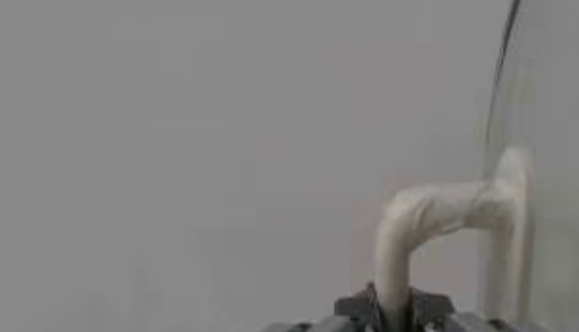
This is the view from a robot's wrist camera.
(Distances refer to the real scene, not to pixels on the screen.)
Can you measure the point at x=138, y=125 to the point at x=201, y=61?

0.078 m

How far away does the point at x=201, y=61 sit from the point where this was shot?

0.532 m

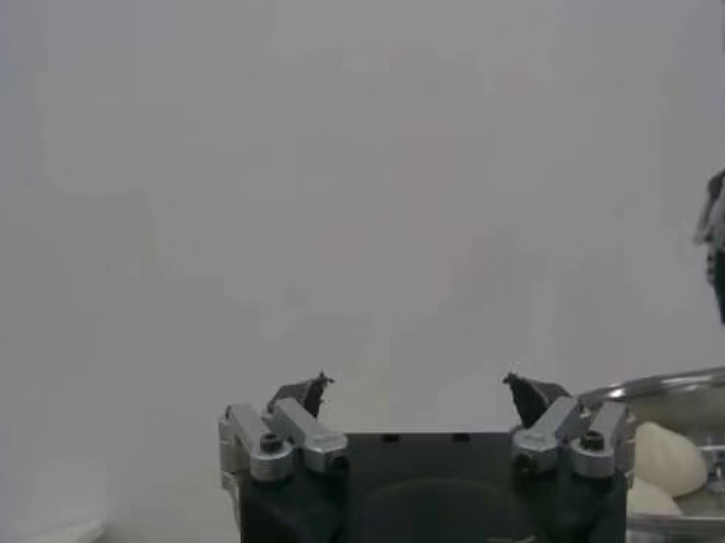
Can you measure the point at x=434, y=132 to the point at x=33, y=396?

0.697 m

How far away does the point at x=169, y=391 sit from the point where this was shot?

0.720 m

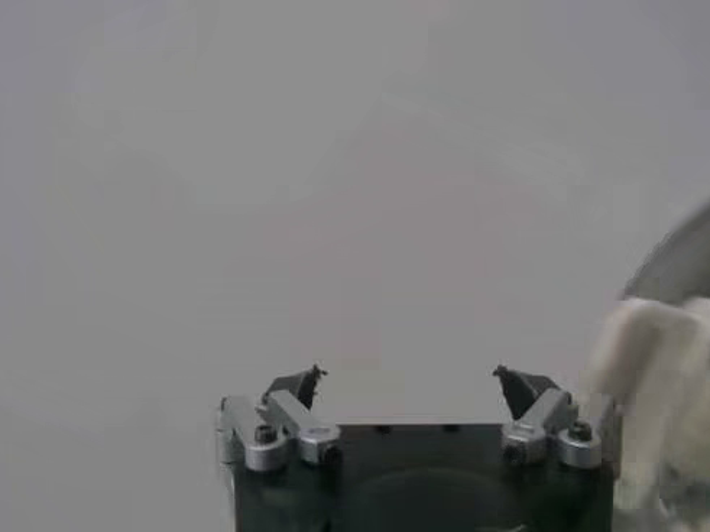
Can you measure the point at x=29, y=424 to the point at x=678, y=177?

0.809 m

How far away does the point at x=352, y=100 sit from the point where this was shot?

0.551 m

